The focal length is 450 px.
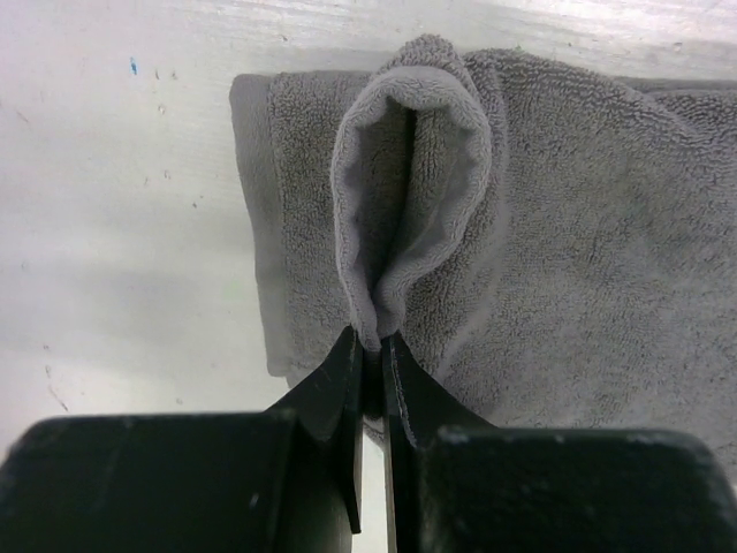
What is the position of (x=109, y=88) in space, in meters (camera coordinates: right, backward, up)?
(-0.117, -0.195, 0.085)

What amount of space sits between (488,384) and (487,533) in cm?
17.9

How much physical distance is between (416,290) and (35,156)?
198 mm

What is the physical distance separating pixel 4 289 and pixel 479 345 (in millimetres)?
278

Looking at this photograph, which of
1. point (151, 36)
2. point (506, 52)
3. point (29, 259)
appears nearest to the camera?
point (506, 52)

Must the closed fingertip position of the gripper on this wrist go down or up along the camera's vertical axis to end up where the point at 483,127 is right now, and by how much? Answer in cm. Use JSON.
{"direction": "up", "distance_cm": 6.6}

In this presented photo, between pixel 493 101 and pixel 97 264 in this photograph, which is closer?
pixel 493 101

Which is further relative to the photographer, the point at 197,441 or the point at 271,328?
the point at 271,328

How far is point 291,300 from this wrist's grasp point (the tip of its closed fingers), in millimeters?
83

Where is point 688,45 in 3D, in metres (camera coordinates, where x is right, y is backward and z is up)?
(0.108, -0.155, 0.083)

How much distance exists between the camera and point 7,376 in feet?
1.01

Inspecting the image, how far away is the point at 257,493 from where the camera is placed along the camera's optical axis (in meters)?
0.03

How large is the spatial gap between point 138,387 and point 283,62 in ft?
0.74

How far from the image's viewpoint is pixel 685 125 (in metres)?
0.15

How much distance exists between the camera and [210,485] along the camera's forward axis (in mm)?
31

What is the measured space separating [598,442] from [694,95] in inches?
6.84

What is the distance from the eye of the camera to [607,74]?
6.43 inches

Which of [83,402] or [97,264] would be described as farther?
[83,402]

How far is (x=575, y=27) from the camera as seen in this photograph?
0.16 meters

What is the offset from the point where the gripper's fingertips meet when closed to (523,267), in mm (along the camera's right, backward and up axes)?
(58, -28, 24)

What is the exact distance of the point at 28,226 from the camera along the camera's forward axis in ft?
0.79

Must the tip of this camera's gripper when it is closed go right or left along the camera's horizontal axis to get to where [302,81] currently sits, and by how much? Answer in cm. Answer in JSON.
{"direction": "left", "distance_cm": 2.7}

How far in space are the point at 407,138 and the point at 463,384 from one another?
0.360 ft

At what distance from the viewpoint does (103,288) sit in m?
0.25

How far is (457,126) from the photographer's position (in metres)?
0.14

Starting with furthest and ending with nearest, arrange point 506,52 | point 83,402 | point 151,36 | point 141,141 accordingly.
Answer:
point 83,402 → point 141,141 → point 151,36 → point 506,52

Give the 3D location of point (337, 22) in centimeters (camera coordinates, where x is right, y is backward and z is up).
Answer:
(-1.5, -16.9, 9.8)
